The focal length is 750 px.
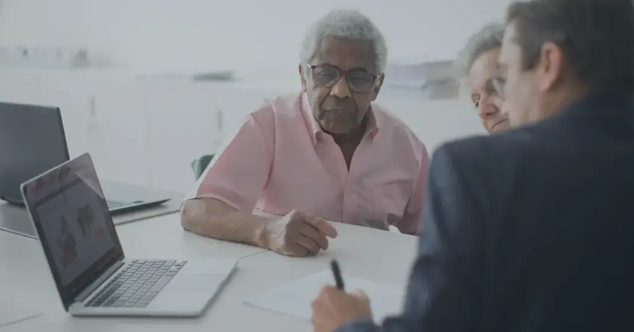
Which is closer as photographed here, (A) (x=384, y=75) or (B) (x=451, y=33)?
(A) (x=384, y=75)

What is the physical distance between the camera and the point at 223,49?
416cm

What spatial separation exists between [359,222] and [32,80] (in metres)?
3.04

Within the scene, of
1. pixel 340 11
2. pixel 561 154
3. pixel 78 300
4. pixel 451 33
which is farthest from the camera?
pixel 451 33

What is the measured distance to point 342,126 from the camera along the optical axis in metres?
2.14

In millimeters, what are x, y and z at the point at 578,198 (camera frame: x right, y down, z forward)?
(282, 35, 806)

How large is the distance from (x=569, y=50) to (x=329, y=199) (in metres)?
1.33

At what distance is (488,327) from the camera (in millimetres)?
816

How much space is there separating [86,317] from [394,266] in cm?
66

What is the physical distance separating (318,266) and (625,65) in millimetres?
902

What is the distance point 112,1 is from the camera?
15.2 feet

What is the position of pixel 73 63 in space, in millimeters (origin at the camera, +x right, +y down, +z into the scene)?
(-1521, -642, 4677)

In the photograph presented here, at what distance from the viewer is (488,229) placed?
0.80 m

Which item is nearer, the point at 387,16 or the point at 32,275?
the point at 32,275

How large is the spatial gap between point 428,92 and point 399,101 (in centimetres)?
12

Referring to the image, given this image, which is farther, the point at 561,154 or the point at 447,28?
the point at 447,28

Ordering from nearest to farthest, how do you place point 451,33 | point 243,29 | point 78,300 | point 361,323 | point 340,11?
1. point 361,323
2. point 78,300
3. point 340,11
4. point 451,33
5. point 243,29

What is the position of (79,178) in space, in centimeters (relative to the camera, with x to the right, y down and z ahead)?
(-50, 3, 156)

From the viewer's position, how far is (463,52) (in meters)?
2.02

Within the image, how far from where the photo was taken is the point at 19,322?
1337mm

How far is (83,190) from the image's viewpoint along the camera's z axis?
1.56 meters

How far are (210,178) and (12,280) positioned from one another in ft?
2.02

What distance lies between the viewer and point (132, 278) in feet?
5.05
